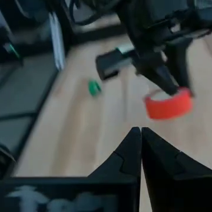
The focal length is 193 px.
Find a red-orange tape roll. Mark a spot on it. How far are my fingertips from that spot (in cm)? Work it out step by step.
Where the fingertips would meet: at (145, 138), depth ≈ 10.9 cm
Red-orange tape roll: at (168, 103), depth ≈ 22.9 cm
Forward = object depth - fingertip depth = 22.9 - 10.9 = 12.0 cm
Right of the fingertips ≈ 3.9 cm
Down from the fingertips ≈ -2.2 cm
Total distance = √(forward² + right² + down²) = √(12.0² + 3.9² + (-2.2)²) = 12.8 cm
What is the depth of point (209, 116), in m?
0.30
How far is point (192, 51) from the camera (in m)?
0.43
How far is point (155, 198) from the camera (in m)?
0.08
